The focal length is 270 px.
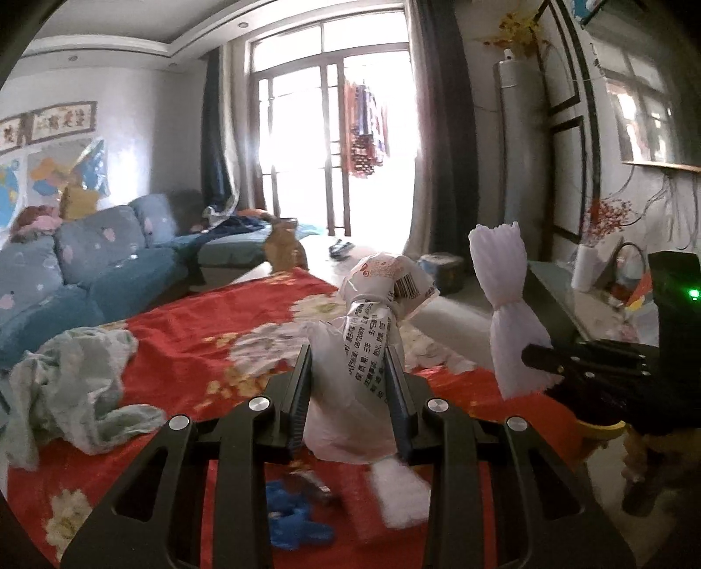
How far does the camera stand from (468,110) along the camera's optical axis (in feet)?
5.151

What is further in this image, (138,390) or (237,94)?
(237,94)

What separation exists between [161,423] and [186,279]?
1902 millimetres

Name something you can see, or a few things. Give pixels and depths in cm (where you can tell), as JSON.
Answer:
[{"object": "red floral cloth", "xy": [184, 337], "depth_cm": 43.7}, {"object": "blue sofa", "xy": [97, 263]}, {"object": "crumpled white plastic wrapper", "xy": [364, 350], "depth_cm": 11.1}, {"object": "pale green cloth", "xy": [75, 394]}]

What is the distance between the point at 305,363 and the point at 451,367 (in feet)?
1.004

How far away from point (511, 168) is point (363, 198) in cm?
165.9

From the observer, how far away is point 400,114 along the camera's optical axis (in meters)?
2.330

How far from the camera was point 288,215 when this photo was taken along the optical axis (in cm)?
272.7

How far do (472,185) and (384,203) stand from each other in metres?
1.160

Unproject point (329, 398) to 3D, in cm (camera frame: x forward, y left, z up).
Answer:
(10.3, 0.8, -4.5)

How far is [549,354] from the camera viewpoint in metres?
0.160

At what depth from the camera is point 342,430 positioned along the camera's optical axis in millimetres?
100

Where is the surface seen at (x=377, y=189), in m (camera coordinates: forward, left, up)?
(2.874, -0.316, 1.095)

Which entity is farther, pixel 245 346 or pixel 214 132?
pixel 214 132

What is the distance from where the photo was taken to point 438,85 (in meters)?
1.523

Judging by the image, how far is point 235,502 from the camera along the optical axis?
38mm

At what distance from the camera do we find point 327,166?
232.8cm

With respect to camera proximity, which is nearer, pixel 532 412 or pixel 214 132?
pixel 532 412
